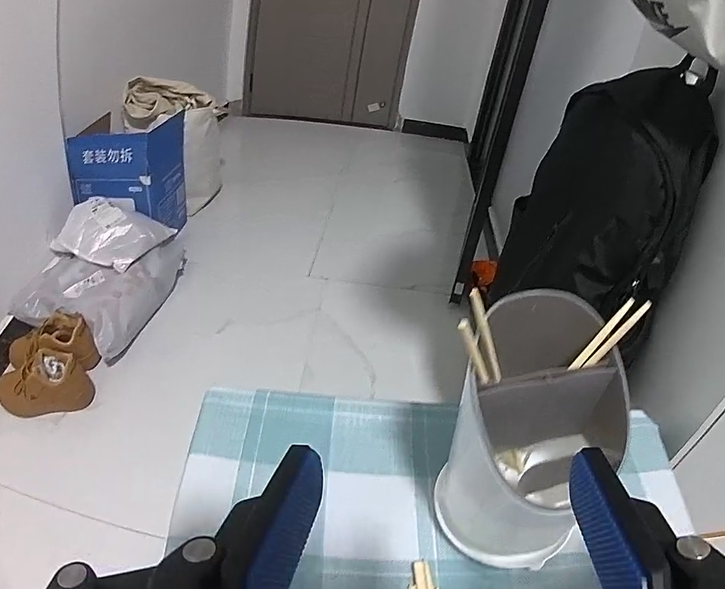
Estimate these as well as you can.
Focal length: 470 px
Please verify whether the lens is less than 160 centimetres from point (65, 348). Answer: yep
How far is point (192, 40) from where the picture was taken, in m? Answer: Looks like 1.736 metres.
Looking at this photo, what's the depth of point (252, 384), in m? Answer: I'd say 0.962 metres.
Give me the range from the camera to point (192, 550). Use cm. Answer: Close to 7.3 centimetres.
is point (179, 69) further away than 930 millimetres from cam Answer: yep
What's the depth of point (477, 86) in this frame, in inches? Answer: Estimated at 87.5 inches.
